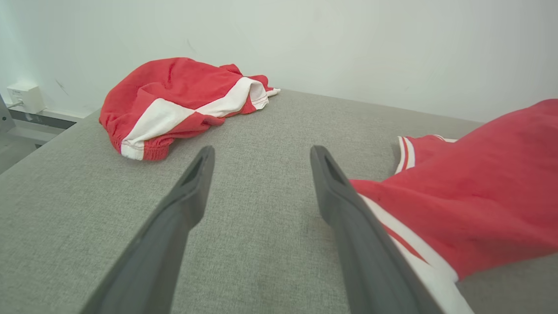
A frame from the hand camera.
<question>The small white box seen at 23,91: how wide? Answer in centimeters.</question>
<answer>About 9.6cm across.</answer>
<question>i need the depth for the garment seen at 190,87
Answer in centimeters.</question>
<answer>Close to 35.6cm.</answer>
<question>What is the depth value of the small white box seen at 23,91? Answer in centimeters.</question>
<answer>The camera is 74.0cm from the small white box seen at 23,91.</answer>
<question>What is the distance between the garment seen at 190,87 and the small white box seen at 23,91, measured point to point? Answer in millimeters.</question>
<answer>Approximately 770mm.</answer>
